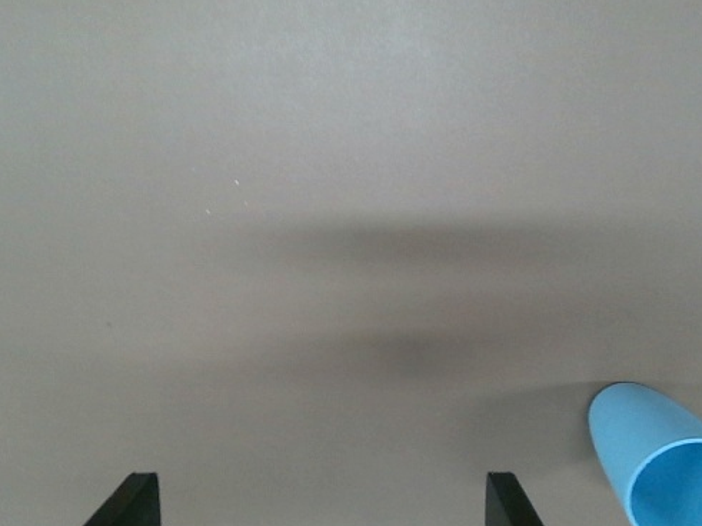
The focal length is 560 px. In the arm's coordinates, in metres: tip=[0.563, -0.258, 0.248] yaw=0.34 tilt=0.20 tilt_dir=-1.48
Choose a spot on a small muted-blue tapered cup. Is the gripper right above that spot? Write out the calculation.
Small muted-blue tapered cup: pixel (686, 486)
Spot straight below the gripper: (361, 261)
Gap right in the picture ~ 0.228 m
Gap up in the picture ~ -0.151 m
Picture right, in the arm's axes = (cos(yaw), sin(yaw)) = (cos(0.34), sin(0.34)) = (0.943, 0.333)
Picture up, in the arm's axes = (-sin(yaw), cos(yaw)) = (-0.333, 0.943)
Move = gap right * picture right + gap up * picture up = 0.228 * (0.943, 0.333) + (-0.151) * (-0.333, 0.943) = (0.265, -0.066) m
Target = tip + move = (0.563, -0.258) + (0.265, -0.066) = (0.828, -0.324) m
Distance to move = sqrt(0.265**2 + (-0.066)**2) = 0.273 m
Lined up (within 0.02 m)? 0.273 >= 0.02, so no
